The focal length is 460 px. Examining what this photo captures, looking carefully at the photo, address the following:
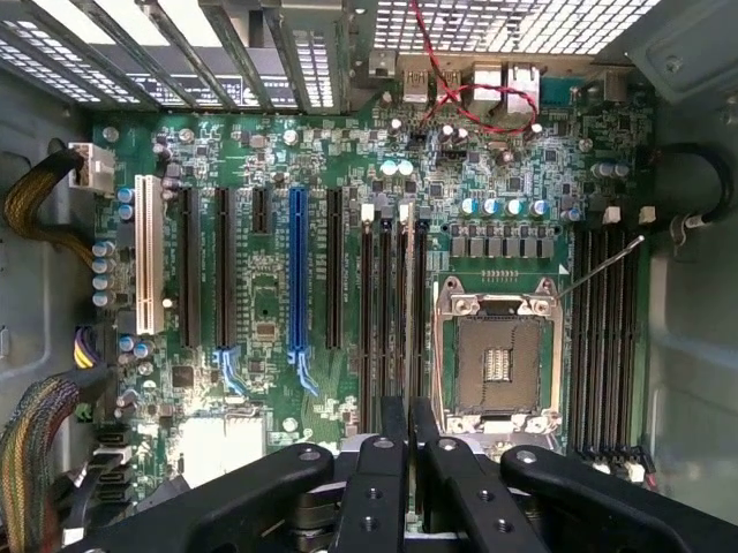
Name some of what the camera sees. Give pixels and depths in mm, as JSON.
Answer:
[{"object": "CPU socket", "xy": [495, 360], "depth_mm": 265}]

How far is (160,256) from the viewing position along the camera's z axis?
0.822ft

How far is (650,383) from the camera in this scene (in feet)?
0.89

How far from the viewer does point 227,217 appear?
0.25 meters

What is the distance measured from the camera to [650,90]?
263 millimetres

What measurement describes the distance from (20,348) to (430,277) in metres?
0.21

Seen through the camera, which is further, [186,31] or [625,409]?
[625,409]

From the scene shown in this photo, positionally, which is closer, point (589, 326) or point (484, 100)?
point (484, 100)

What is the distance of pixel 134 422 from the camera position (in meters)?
0.26

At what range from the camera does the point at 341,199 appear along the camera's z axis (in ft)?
0.82

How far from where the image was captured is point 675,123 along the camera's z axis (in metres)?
0.25

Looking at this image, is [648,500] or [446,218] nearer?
[648,500]

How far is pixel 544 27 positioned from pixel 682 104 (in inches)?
4.16

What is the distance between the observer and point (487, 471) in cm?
10.2

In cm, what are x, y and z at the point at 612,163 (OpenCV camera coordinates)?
(14.2, -6.9, 26.1)

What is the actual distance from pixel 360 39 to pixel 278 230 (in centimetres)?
10.7

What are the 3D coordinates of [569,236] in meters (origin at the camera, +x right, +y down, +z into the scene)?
(0.118, -0.027, 0.265)

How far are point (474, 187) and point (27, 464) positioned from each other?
247mm
